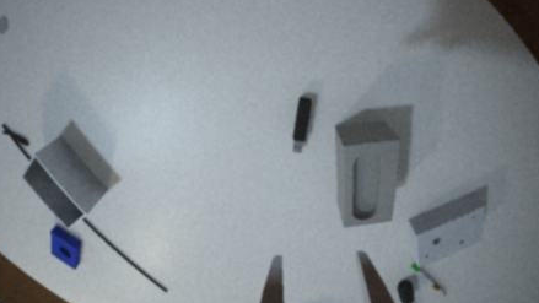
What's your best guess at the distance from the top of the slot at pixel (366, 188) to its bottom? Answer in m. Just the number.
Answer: 0.009
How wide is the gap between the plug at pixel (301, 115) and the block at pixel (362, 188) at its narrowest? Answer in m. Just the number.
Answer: 0.025
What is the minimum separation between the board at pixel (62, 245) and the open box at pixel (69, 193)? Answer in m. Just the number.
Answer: 0.088
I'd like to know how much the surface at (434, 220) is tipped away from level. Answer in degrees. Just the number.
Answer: 89
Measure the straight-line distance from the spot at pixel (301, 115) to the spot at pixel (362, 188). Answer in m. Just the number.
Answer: 0.084
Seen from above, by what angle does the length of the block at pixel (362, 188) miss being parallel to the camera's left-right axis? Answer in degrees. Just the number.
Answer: 82
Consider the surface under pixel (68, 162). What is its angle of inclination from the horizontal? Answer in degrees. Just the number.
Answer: 90
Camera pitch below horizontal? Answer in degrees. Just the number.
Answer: 63
